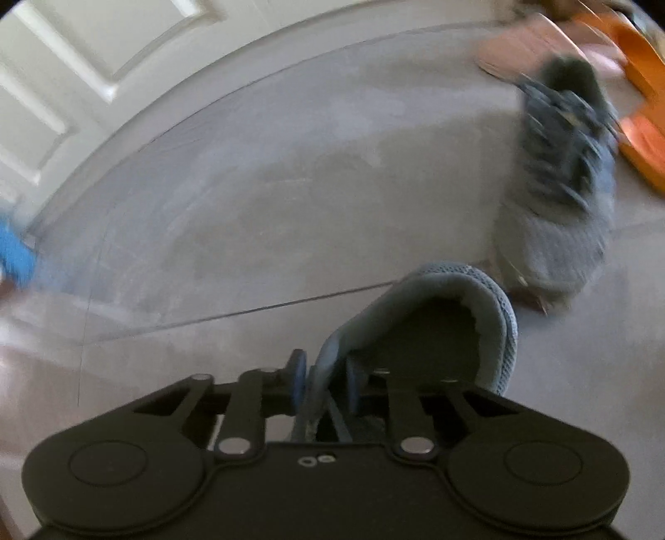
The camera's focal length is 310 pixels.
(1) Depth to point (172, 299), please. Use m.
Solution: 0.337 m
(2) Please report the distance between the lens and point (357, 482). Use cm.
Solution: 5.2 cm
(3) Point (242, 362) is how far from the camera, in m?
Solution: 0.272 m
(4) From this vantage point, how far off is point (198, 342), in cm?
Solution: 29.9 cm
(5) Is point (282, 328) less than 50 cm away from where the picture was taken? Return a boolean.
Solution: True
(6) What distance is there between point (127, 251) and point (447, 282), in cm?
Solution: 47.2 cm
